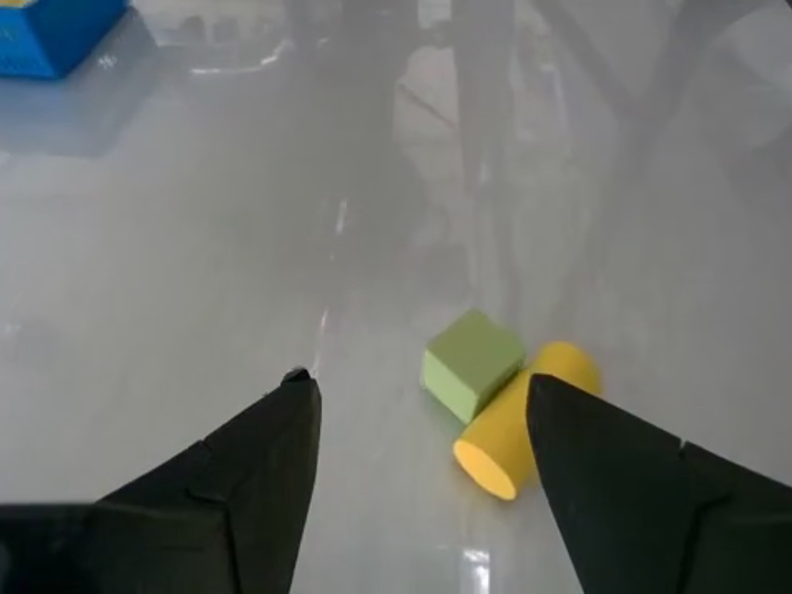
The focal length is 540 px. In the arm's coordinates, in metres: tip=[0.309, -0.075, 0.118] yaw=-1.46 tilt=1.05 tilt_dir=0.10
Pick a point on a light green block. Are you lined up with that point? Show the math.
Light green block: pixel (474, 355)
Going straight down, the gripper lands at: (399, 553)
Gap right in the picture: about 0.029 m
Gap up in the picture: about 0.065 m
Picture right, in the arm's axes = (cos(yaw), sin(yaw)) = (cos(-1.46), sin(-1.46)) = (0.111, -0.994)
Picture up, in the arm's axes = (-sin(yaw), cos(yaw)) = (0.994, 0.111)
Move = gap right * picture right + gap up * picture up = 0.029 * (0.111, -0.994) + 0.065 * (0.994, 0.111) = (0.068, -0.022) m
Target = tip + move = (0.309, -0.075) + (0.068, -0.022) = (0.377, -0.097) m
Length of the move = sqrt(0.068^2 + (-0.022)^2) = 0.071 m
Lined up (within 0.02 m)? 0.071 >= 0.02, so no
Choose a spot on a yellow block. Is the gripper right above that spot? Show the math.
Yellow block: pixel (492, 447)
Going straight down, the gripper lands at: (399, 553)
Gap right in the picture: about 0.033 m
Gap up in the picture: about 0.028 m
Picture right, in the arm's axes = (cos(yaw), sin(yaw)) = (cos(-1.46), sin(-1.46)) = (0.111, -0.994)
Picture up, in the arm's axes = (-sin(yaw), cos(yaw)) = (0.994, 0.111)
Move = gap right * picture right + gap up * picture up = 0.033 * (0.111, -0.994) + 0.028 * (0.994, 0.111) = (0.031, -0.030) m
Target = tip + move = (0.309, -0.075) + (0.031, -0.030) = (0.340, -0.105) m
Length of the move = sqrt(0.031^2 + (-0.030)^2) = 0.043 m
Lined up (within 0.02 m)? 0.043 >= 0.02, so no
